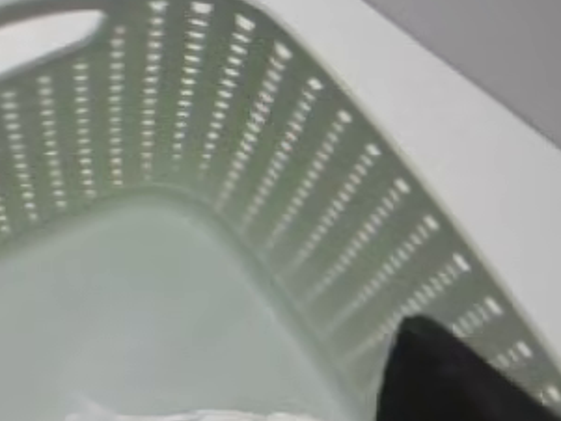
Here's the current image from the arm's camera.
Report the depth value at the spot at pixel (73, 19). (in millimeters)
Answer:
It's 303mm away.
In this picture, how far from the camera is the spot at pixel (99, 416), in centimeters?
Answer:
Close to 24.3cm.
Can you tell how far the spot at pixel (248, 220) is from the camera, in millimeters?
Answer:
The spot at pixel (248, 220) sits about 266mm away.
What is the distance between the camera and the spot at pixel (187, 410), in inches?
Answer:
Depth: 9.8in.
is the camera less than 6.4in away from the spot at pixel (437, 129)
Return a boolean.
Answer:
false
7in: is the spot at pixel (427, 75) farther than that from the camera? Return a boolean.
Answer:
true
